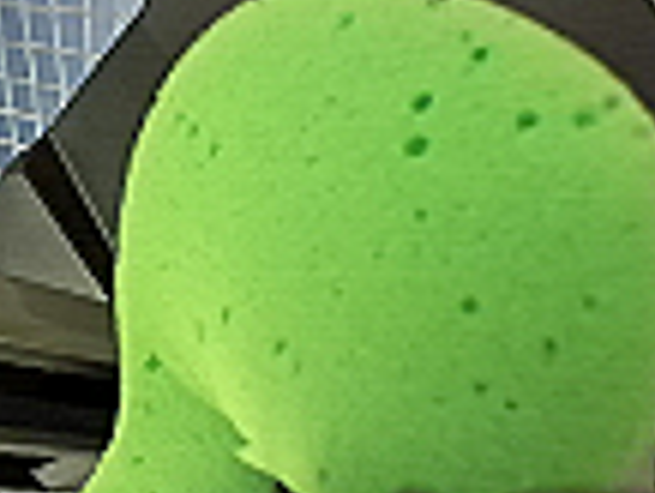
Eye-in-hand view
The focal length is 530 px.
distance from camera to the spot at pixel 57,405?
approx. 8.4 inches
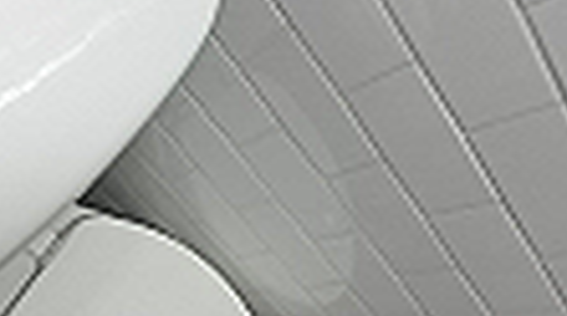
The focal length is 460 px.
distance from camera to the spot at pixel 150,237?
approx. 24.0 inches
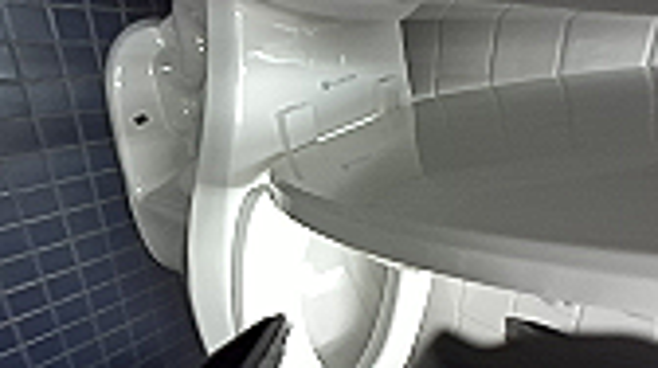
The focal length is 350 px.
distance from camera to the spot at pixel 99,76?
approx. 22.9 inches
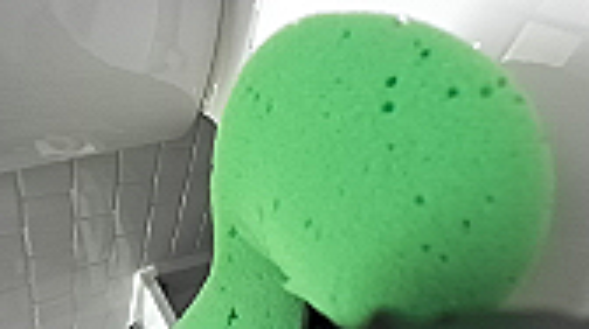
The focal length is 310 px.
distance from camera to the spot at pixel 173,281?
approx. 37.0 inches
